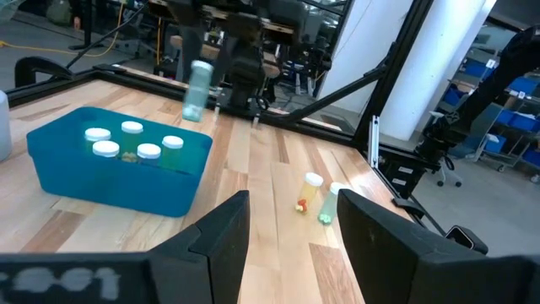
Reading the image from its right edge, does the white cap seen at column 105, row 148 come later than the bottle seen at column 201, row 67?

yes

Suppose the picture is reflected across a vertical line. Would the white cap seen at column 105, row 148 then sit to the right or left of the bottle seen at column 201, row 67?

right

If your eyes travel down the frame, which of the bottle seen at column 201, row 67 or the white cap seen at column 105, row 148 is the final one they meet?

the white cap

